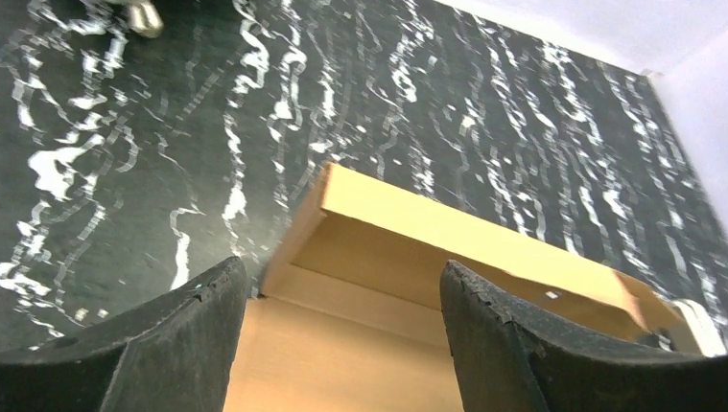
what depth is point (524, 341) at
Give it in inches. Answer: 3.2 in.
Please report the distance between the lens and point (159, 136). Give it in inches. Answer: 12.7 in.
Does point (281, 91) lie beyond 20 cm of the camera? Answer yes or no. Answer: Yes.
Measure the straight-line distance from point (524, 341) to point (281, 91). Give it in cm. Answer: 36.2 cm.
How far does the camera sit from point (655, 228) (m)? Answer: 0.565 m.
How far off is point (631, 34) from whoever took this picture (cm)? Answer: 70.7 cm.
